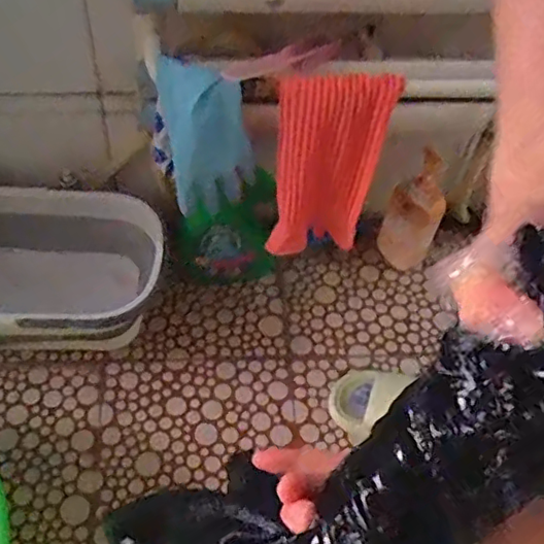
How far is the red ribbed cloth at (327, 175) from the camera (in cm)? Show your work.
Endpoints: (358, 73), (344, 250)
Actual span: about 22.9 cm
Span in pixels = sqrt((358 - 344)^2 + (250 - 73)^2) = 178 px
Focal length: about 620 px
Depth = focal length * actual span / span in pixels = 620 * 22.9 / 178 = 79.8 cm
